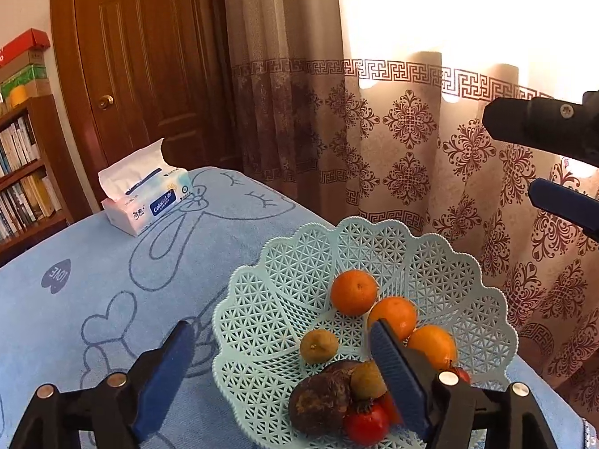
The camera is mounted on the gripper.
> Say the depth of the light-blue cartoon-print tablecloth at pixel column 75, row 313. (Unit: inches) Roughly is fine. Answer in a sentence.
That's 10 in.
> closer one? the small yellow-brown round fruit / the pale-green lattice plastic fruit basket
Reply in plain English.
The small yellow-brown round fruit, by the look of it.
> I need the width of the small yellow-brown round fruit. (Unit: inches) Roughly is fine. Tell me briefly.
1 in wide.
